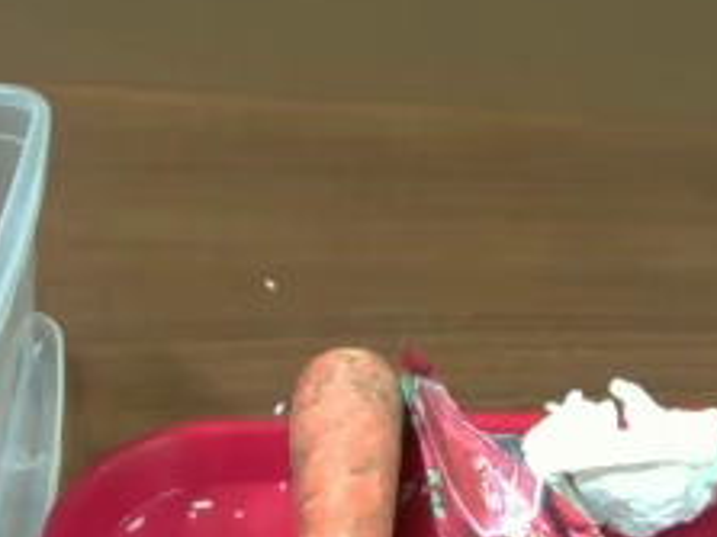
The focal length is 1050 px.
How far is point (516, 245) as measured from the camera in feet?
1.64

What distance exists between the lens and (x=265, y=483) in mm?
347

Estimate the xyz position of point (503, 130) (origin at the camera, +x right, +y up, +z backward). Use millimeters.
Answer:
(87, 82, -612)

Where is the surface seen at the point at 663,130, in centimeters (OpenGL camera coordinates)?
(19.2, 8.7, -63.4)

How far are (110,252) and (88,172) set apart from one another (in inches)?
3.03

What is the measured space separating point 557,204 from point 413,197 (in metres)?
0.08

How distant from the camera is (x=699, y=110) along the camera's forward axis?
0.66 m

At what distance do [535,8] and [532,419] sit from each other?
327mm

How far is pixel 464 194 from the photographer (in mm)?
540

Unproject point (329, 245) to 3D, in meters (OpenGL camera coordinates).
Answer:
(-0.012, 0.011, -0.485)

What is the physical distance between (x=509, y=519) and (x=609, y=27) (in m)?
0.39

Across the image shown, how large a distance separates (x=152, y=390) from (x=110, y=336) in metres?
0.04

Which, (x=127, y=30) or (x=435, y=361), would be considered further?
(x=127, y=30)

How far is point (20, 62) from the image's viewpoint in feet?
1.98

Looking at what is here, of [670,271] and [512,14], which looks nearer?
[670,271]

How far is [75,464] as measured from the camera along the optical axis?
357mm

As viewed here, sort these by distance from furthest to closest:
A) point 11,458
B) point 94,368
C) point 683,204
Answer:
1. point 683,204
2. point 94,368
3. point 11,458

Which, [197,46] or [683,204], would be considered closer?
[683,204]

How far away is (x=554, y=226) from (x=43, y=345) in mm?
250

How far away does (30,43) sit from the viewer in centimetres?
60.0

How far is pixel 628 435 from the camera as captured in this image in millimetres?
329

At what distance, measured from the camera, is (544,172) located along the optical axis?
1.871ft

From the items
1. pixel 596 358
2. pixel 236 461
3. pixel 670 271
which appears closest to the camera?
pixel 236 461
